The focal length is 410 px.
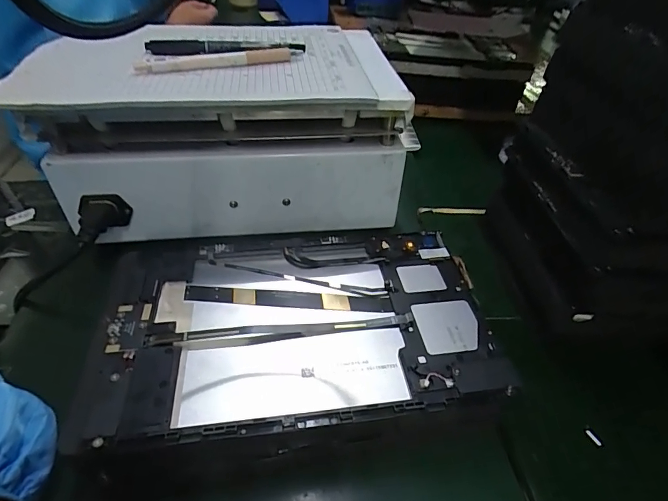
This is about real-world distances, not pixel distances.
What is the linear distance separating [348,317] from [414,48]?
57.6cm

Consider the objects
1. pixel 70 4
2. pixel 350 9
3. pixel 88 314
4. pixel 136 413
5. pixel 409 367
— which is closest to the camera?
pixel 136 413

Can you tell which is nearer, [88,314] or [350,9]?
[88,314]

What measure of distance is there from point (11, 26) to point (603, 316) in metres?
0.908

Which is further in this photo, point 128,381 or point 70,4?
point 70,4

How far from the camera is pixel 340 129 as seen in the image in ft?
1.139

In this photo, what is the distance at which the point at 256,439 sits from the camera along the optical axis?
22.0cm

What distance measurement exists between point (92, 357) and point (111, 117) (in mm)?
183

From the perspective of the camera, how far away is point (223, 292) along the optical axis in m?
0.286

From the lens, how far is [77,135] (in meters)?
0.334

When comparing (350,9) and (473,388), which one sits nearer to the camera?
(473,388)

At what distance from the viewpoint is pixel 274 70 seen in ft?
1.252

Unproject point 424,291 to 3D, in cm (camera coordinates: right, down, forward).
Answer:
(6.5, 2.9, 29.3)

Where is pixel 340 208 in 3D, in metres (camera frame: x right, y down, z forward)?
(0.006, -0.040, 0.388)

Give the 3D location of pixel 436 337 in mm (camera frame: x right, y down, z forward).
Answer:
(66, 56, 264)

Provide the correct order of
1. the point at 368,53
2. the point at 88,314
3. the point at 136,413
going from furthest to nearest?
the point at 368,53, the point at 88,314, the point at 136,413

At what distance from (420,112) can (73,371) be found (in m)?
0.578

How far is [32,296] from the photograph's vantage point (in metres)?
0.340

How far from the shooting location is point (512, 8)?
1.378 m

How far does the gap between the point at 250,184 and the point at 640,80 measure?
281 mm

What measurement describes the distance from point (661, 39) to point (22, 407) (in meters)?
0.401

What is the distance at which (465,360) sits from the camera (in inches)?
9.86

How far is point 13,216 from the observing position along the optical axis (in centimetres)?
47.6
